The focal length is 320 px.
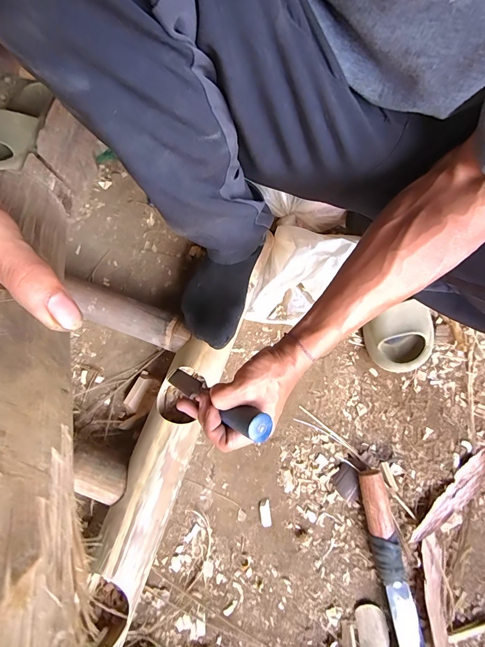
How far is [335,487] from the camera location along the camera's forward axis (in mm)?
486

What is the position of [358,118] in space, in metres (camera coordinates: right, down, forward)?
(0.105, -0.184, 0.289)

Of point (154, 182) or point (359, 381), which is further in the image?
point (359, 381)

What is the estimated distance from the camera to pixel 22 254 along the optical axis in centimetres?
15.2

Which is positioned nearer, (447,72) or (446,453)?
(447,72)

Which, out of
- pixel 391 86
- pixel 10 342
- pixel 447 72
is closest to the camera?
pixel 10 342

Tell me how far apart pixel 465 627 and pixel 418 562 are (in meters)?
0.09

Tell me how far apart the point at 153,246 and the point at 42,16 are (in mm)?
461

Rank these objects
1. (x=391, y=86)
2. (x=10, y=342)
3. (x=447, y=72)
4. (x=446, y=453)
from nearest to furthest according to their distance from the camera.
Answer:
(x=10, y=342) → (x=447, y=72) → (x=391, y=86) → (x=446, y=453)

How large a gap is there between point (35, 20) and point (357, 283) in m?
0.27

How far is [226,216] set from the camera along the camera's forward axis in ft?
1.10

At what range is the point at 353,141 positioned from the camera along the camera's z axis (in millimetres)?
304

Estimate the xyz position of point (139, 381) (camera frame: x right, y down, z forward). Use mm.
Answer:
(-163, 92, 509)

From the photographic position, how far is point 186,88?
19.9 centimetres

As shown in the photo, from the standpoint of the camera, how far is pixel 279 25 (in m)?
0.20

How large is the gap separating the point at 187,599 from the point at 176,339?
0.36 metres

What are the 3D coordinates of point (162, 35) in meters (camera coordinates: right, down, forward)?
(-0.040, -0.145, 0.161)

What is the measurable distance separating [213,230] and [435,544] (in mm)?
540

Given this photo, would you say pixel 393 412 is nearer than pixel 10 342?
No

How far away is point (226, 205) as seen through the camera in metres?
0.33

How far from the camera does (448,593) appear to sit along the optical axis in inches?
17.73

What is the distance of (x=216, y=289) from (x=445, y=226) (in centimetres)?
27.1

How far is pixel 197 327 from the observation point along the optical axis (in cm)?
45.0
